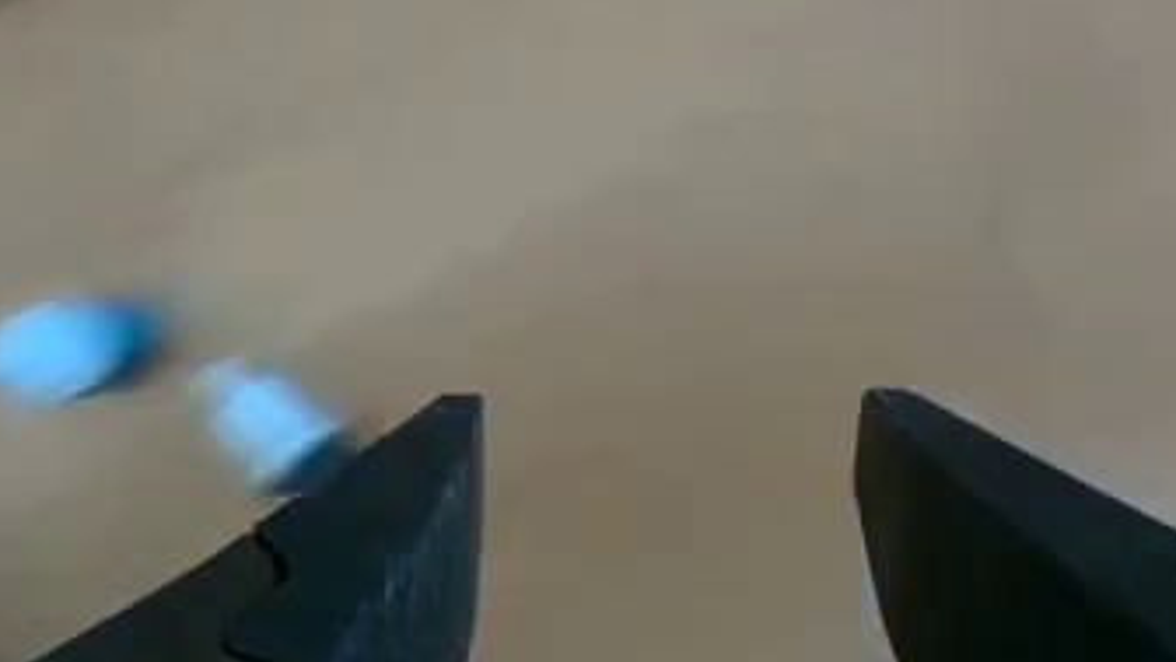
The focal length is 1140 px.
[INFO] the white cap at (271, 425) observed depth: 0.22 m
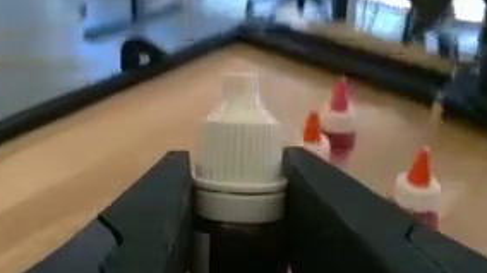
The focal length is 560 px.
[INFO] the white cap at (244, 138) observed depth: 0.09 m
